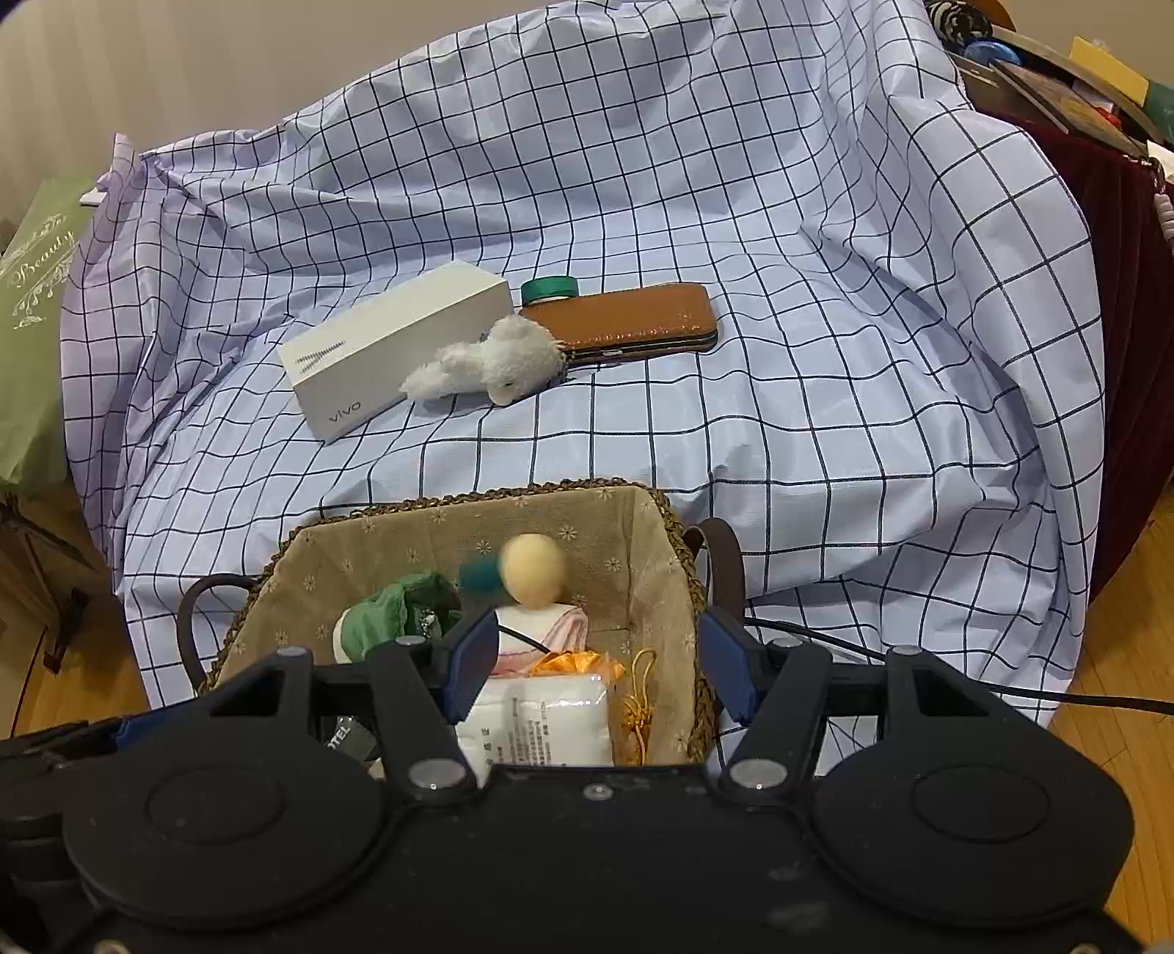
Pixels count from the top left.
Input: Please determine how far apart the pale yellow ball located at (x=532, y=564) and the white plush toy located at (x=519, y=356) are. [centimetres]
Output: 13.2 cm
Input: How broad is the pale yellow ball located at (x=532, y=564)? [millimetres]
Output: 38 mm
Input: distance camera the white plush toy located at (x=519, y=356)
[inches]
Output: 13.3 in
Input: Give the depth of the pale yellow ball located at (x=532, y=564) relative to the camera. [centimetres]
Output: 29.7 cm
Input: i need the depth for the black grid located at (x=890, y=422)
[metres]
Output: 0.310 m
